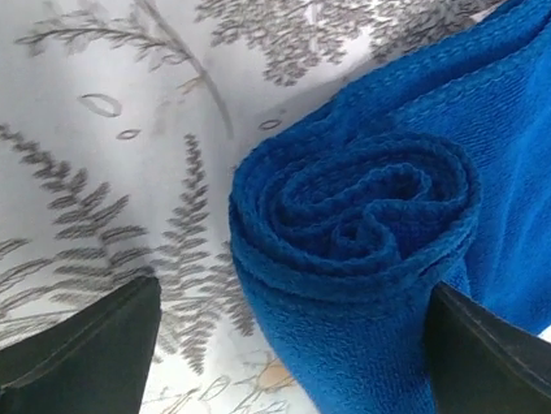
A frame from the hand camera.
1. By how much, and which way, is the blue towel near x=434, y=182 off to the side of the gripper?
39 mm right.
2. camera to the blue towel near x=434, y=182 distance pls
149 mm.
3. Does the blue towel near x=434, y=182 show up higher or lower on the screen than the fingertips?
Higher.
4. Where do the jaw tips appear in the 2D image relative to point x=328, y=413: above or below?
Above.
